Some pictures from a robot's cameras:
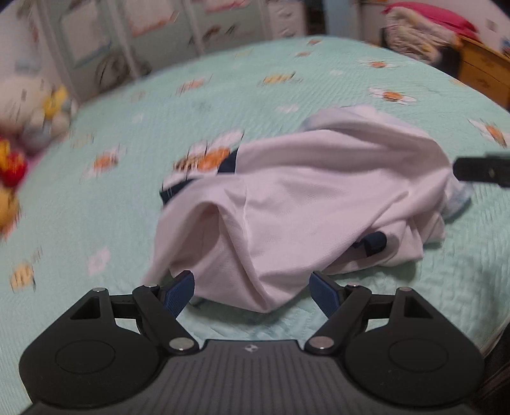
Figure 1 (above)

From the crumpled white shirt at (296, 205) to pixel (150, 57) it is two hundred thirty-three centimetres.
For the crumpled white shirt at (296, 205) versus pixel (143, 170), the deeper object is pixel (143, 170).
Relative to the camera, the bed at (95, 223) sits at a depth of thirty-six centimetres.
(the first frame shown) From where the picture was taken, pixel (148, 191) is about thirty-eight centimetres away.
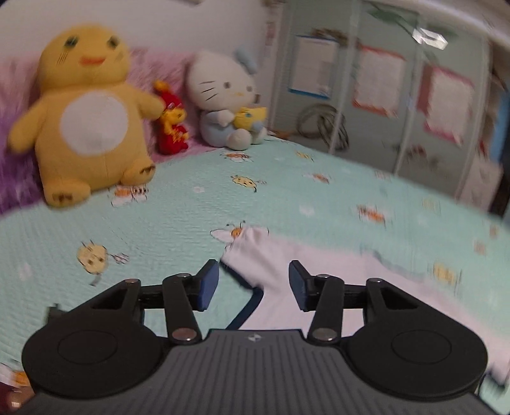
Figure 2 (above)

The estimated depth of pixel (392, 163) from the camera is one hundred ninety-five centimetres.
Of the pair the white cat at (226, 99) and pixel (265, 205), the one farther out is the white cat at (226, 99).
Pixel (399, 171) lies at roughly one hundred ninety-three centimetres from the camera.
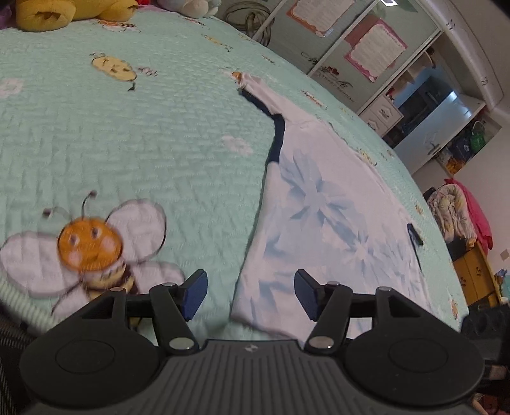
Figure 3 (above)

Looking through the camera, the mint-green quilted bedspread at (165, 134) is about twenty-six centimetres away.
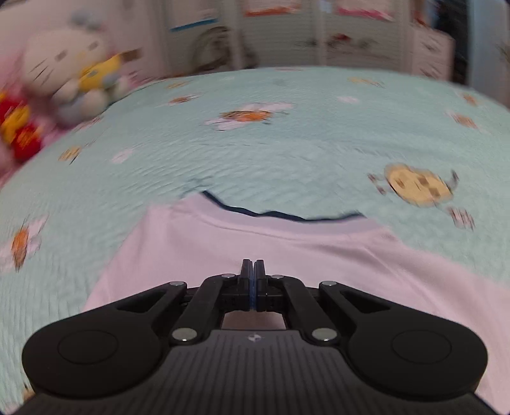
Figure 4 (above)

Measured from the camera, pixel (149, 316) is six centimetres away.
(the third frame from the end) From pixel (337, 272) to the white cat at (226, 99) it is one hundred centimetres.
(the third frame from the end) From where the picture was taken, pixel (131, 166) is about sixty-nine centimetres away.
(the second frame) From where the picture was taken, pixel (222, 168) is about ninety-six centimetres away.
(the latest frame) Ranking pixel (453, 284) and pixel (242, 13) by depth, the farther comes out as pixel (242, 13).
